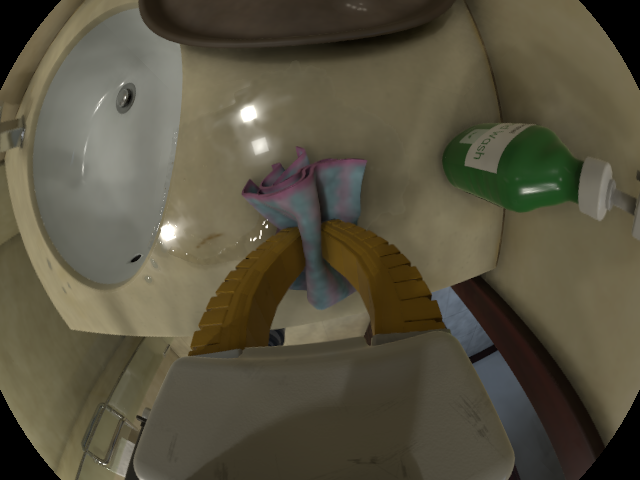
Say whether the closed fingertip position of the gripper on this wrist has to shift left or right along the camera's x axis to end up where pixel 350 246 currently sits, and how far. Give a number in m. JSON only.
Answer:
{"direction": "right", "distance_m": 0.022}

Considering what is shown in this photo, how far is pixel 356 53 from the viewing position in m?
0.12

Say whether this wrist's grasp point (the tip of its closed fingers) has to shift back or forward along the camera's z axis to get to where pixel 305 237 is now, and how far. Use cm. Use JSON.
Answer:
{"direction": "back", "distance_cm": 2.8}

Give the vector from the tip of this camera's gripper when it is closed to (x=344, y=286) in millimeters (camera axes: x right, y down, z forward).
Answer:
(25, 39, 6)

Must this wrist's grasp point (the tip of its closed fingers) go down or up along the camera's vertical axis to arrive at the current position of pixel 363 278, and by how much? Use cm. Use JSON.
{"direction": "down", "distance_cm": 1.9}

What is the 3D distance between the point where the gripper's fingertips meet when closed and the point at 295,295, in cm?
6.9

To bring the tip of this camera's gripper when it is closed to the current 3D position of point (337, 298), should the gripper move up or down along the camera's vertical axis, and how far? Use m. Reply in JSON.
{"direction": "down", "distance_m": 0.048}

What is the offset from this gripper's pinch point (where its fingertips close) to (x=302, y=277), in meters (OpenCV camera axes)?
(-0.010, 0.032, 0.013)

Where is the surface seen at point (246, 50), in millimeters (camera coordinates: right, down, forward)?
(-57, -148, 112)

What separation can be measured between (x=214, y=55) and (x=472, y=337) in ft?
7.85

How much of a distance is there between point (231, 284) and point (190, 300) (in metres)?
0.16

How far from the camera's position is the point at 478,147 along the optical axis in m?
0.11

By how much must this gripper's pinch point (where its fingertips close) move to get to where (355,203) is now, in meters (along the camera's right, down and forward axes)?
(0.030, -0.026, -0.019)

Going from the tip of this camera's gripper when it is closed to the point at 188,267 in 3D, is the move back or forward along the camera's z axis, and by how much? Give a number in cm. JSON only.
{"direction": "forward", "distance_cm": 2.2}

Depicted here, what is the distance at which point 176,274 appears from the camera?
193 mm

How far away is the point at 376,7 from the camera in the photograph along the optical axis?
0.305ft

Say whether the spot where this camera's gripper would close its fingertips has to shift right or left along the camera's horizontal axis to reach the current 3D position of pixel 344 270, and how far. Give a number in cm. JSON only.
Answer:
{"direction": "right", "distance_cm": 2.1}

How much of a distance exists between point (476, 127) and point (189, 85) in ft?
0.79

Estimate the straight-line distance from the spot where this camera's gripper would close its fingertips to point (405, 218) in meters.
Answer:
0.08

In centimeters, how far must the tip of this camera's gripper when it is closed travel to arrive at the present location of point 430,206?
10.8
